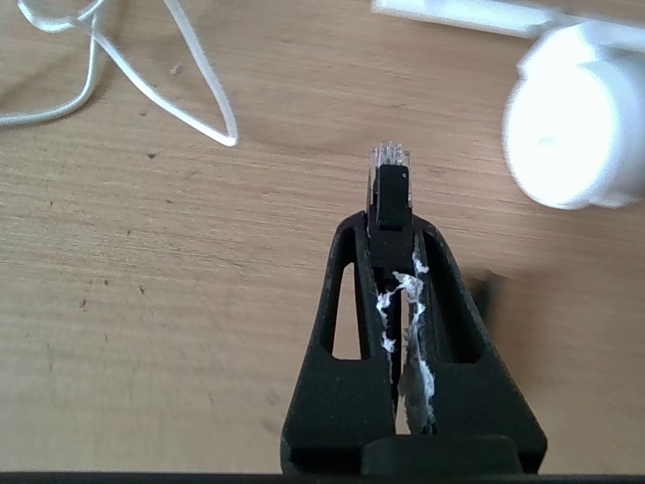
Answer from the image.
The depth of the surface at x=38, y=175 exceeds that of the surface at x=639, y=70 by 33 mm.
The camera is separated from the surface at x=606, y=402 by 174 mm.
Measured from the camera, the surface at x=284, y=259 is 185 mm away.
